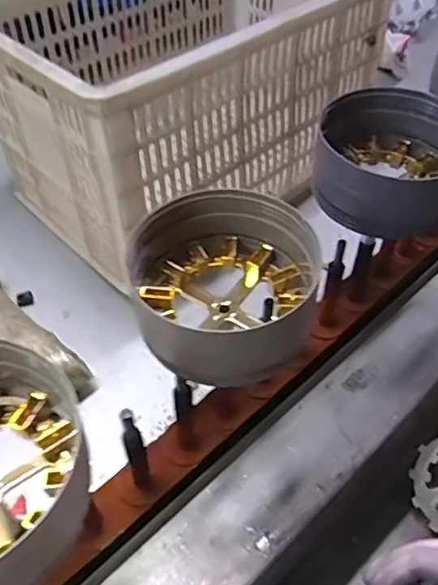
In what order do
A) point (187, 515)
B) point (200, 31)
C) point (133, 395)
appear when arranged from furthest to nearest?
point (200, 31), point (133, 395), point (187, 515)

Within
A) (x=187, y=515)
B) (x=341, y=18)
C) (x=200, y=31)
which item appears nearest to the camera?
(x=187, y=515)

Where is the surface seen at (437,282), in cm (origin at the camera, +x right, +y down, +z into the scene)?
(27.7, -1.3, 71.1)

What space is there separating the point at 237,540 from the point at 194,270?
246 mm

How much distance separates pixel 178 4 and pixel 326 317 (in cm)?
55.1

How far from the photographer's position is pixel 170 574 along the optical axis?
0.491 meters

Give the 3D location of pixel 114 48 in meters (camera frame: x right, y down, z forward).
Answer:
(-0.154, -0.359, 0.802)

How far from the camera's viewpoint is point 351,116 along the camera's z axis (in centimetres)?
52.8

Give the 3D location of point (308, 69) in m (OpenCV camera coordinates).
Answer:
(0.112, -0.279, 0.687)

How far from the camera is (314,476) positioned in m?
0.545

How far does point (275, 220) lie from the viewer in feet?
1.411

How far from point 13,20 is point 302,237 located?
493mm

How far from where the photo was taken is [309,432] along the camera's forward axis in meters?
0.578

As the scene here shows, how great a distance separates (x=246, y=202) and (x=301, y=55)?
1.086 ft

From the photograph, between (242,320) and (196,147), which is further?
(196,147)

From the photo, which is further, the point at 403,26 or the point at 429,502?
the point at 403,26

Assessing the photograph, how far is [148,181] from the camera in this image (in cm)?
58.3

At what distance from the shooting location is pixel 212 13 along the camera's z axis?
2.984ft

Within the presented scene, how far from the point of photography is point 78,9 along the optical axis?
2.352 ft

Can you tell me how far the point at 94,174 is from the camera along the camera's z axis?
1.834 feet

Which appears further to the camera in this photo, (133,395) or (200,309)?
(133,395)

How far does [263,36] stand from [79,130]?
22.9 centimetres

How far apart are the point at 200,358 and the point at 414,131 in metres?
0.324
